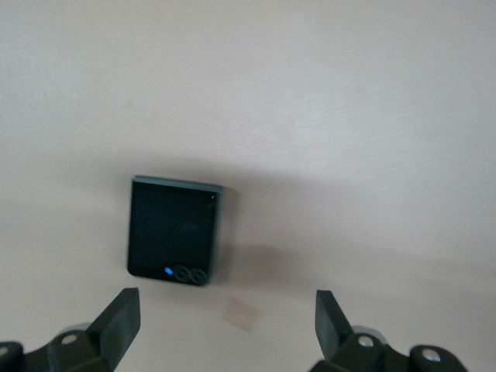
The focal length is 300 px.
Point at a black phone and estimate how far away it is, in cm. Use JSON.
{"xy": [175, 232], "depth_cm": 24.1}
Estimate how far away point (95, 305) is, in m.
0.27
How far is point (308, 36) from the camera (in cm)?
23.4
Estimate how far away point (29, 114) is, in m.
0.25
